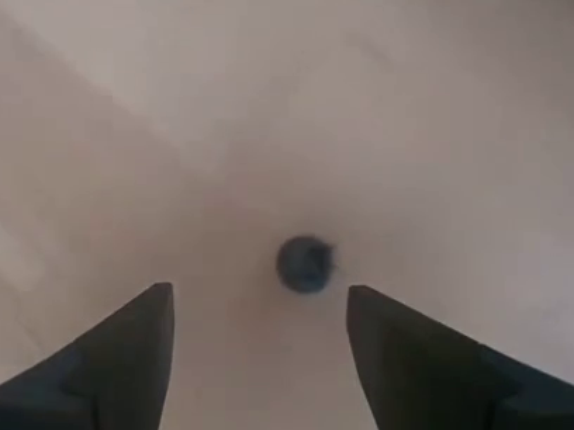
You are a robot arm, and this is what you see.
The gap from the gripper tips to the tiny dark berry is around 2.0 cm.
